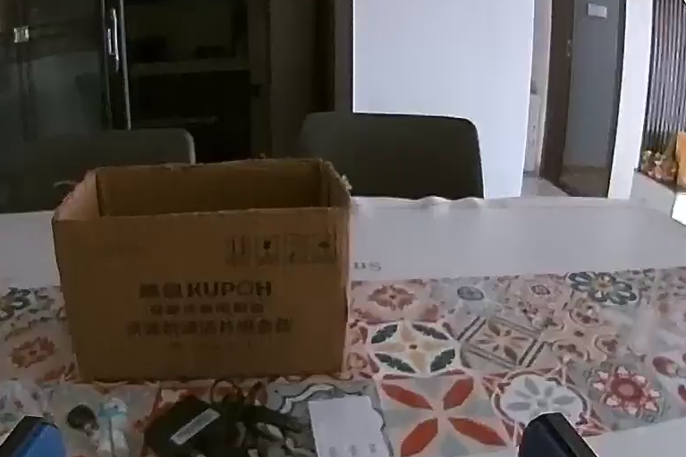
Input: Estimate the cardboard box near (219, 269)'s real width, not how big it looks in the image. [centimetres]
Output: around 22.8 centimetres
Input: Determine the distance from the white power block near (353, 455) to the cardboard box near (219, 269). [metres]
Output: around 0.169 metres
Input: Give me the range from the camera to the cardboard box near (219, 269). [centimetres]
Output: around 41.7 centimetres
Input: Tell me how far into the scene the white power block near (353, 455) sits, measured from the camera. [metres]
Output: around 0.357 metres
